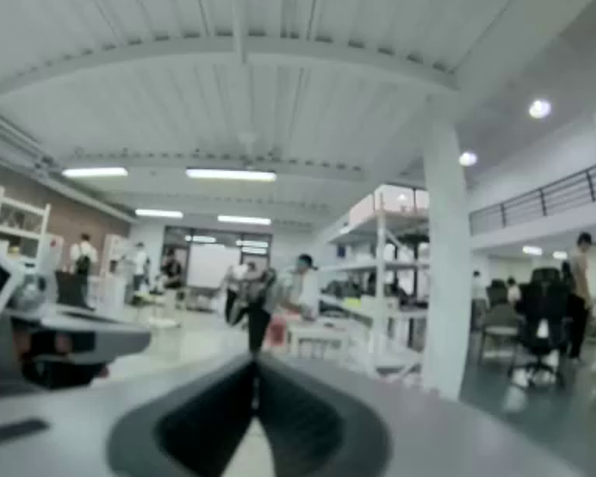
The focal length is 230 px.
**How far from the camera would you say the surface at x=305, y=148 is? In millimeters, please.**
Looks like 2965 millimeters.

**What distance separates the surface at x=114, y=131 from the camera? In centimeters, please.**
Its depth is about 233.0 centimeters.

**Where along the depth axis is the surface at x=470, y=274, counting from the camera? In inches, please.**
About 65.7 inches from the camera.

